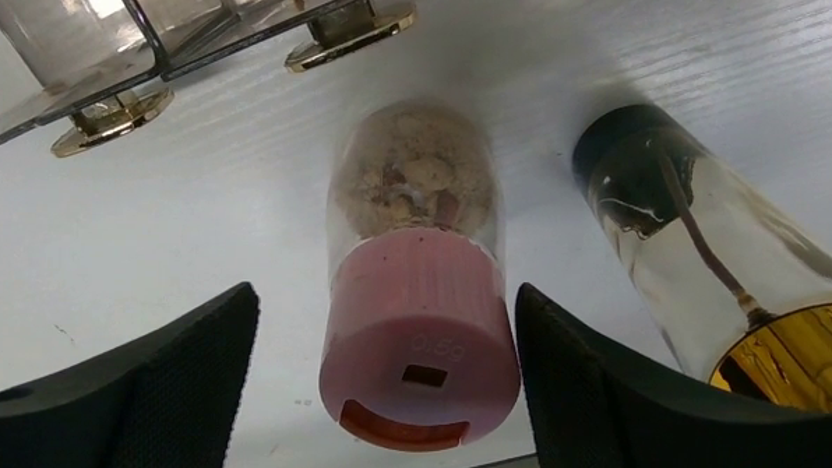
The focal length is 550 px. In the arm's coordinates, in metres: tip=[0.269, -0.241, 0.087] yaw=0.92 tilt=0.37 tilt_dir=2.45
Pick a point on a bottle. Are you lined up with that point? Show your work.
Bottle: at (419, 363)
Where the gripper would land: (382, 289)
Error right in the image ≈ 0.009 m
Error up in the image ≈ 0.004 m
Image right, in the arm's axes = (cos(yaw), sin(yaw)) = (cos(0.92), sin(0.92)) = (0.606, 0.796)
Image up, in the arm's axes = (-sin(yaw), cos(yaw)) = (-0.796, 0.606)
Move = error right × image right + error up × image up = 0.009 × (0.606, 0.796) + 0.004 × (-0.796, 0.606) = (0.002, 0.010) m
Goal = tip + move = (0.269, -0.241) + (0.002, 0.010) = (0.271, -0.231) m
Distance to move = √(0.002² + 0.010²) = 0.010 m
Lined up (within 0.02 m)? 0.010 < 0.02, so yes
